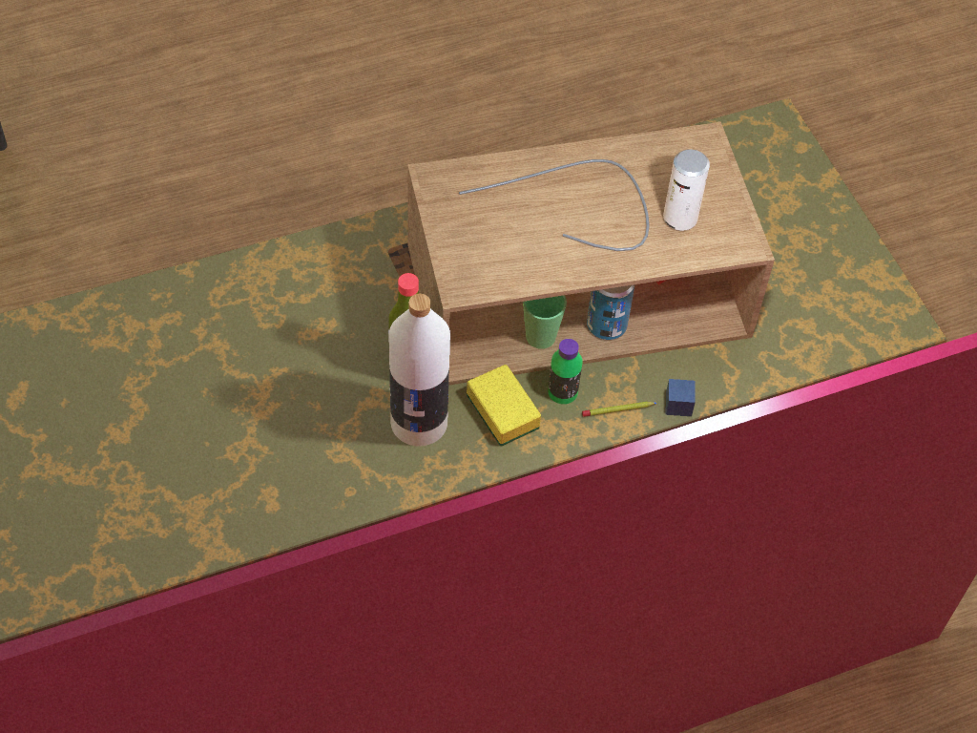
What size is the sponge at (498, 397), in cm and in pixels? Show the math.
Real size ≈ 11.7 cm
Edge pixels: (483, 374), (523, 435)
Size in pixels = sqrt((523 - 483)^2 + (435 - 374)^2) = 73 px
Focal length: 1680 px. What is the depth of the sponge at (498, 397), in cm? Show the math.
Distance from the camera = focal length * real size / size in pixels = 1680 * 11.7 / 73 = 269.3 cm
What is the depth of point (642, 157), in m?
2.653
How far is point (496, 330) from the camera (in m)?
2.691
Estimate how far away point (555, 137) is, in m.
3.755
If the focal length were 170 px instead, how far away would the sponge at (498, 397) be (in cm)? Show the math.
Distance from the camera = focal length * real size / size in pixels = 170 * 11.7 / 73 = 27.2 cm
